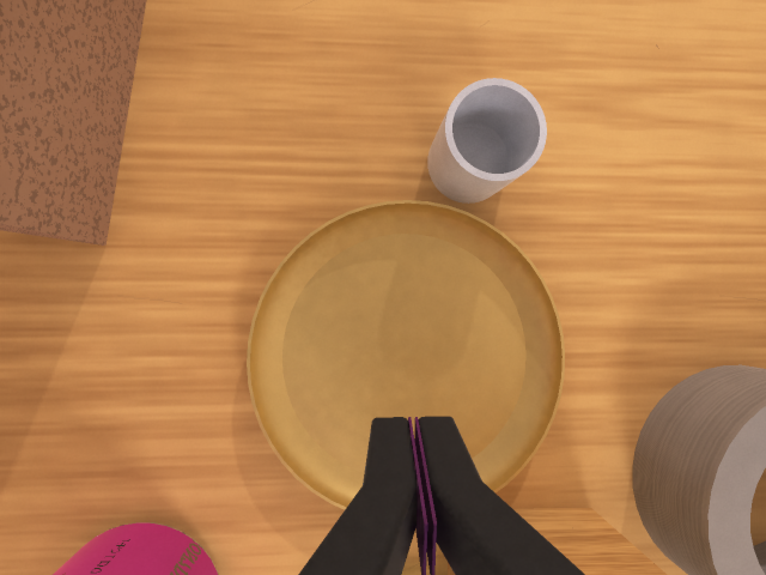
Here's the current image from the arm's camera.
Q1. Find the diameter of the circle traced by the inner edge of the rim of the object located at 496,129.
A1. 3.6 centimeters

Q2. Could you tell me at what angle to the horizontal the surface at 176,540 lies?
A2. 90 deg

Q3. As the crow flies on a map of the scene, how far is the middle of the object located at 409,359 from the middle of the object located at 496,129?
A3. 10.1 centimeters

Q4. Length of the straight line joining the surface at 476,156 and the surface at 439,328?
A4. 8.5 centimeters

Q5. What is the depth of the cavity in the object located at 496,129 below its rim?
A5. 3.6 centimeters

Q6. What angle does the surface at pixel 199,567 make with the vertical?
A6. 0 deg

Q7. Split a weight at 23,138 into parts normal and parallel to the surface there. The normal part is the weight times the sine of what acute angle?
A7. 0 deg

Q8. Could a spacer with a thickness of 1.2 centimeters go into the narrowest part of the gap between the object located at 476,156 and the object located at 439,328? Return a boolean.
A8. false

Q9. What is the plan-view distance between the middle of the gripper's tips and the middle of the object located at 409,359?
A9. 1.3 centimeters

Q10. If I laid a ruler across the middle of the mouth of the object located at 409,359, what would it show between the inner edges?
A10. 14.4 centimeters

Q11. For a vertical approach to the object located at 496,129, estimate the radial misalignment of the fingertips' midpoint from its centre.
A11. 11.1 centimeters

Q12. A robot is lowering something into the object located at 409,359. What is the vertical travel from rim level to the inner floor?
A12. 1.3 centimeters

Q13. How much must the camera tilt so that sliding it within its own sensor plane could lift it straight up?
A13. 86 deg

